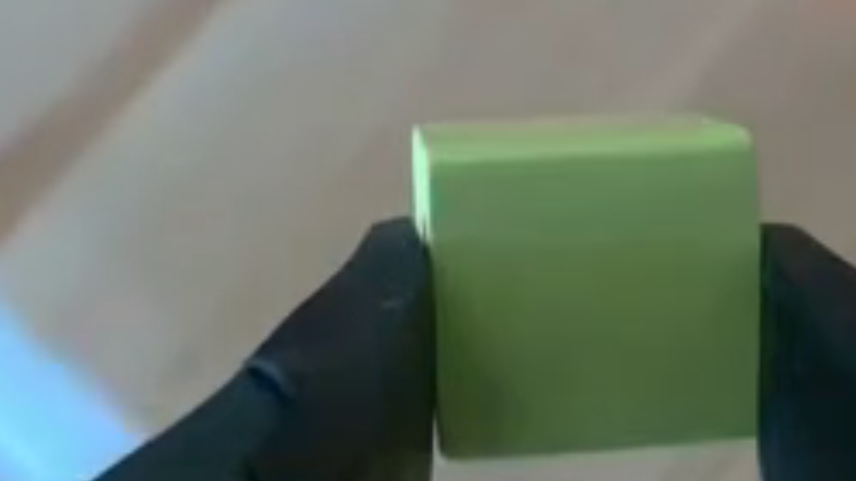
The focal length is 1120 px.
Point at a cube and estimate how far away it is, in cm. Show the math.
Pixel: (593, 225)
Endpoints: (584, 123), (596, 449)
Size in pixels = sqrt((596 - 584)^2 + (449 - 123)^2) = 326 px
Actual size: about 3.0 cm
Depth = focal length * actual size / size in pixels = 1120 * 3.0 / 326 = 10.3 cm
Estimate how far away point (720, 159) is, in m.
0.10
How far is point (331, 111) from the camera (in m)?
0.24
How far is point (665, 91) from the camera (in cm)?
24.1
